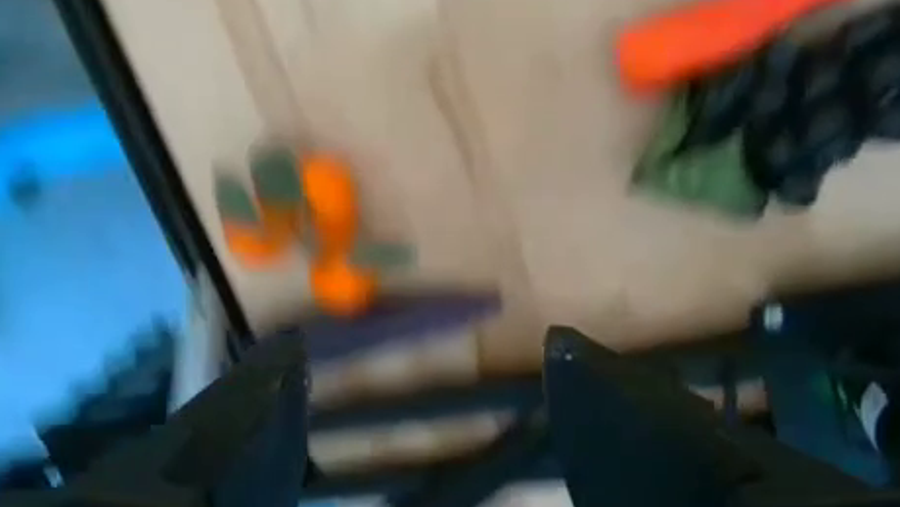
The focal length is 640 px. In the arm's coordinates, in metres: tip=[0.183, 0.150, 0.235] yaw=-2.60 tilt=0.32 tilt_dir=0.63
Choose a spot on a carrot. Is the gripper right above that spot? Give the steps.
Carrot: at (693, 40)
Spot straight below the gripper: (542, 107)
Gap right in the picture ~ 0.062 m
Gap up in the picture ~ 0.037 m
Picture right, in the arm's axes = (cos(yaw), sin(yaw)) = (cos(-2.60), sin(-2.60)) = (-0.857, -0.516)
Picture up, in the arm's axes = (-sin(yaw), cos(yaw)) = (0.516, -0.857)
Move = gap right * picture right + gap up * picture up = 0.062 * (-0.857, -0.516) + 0.037 * (0.516, -0.857) = (-0.034, -0.064) m
New position = tip + move = (0.183, 0.150) + (-0.034, -0.064) = (0.149, 0.086) m
Distance to move = sqrt((-0.034)**2 + (-0.064)**2) = 0.072 m
Lined up (within 0.02 m)? 0.072 >= 0.02, so no
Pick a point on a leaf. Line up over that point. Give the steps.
Leaf: at (272, 165)
Spot straight below the gripper: (542, 107)
Gap right in the picture ~ -0.142 m
Gap up in the picture ~ -0.036 m
Picture right, in the arm's axes = (cos(yaw), sin(yaw)) = (cos(-2.60), sin(-2.60)) = (-0.857, -0.516)
Picture up, in the arm's axes = (-sin(yaw), cos(yaw)) = (0.516, -0.857)
Move = gap right * picture right + gap up * picture up = -0.142 * (-0.857, -0.516) + (-0.036) * (0.516, -0.857) = (0.103, 0.104) m
New position = tip + move = (0.183, 0.150) + (0.103, 0.104) = (0.286, 0.254) m
Distance to move = sqrt(0.103**2 + 0.104**2) = 0.146 m
Lined up before moving (within 0.02 m)? 0.146 >= 0.02, so no
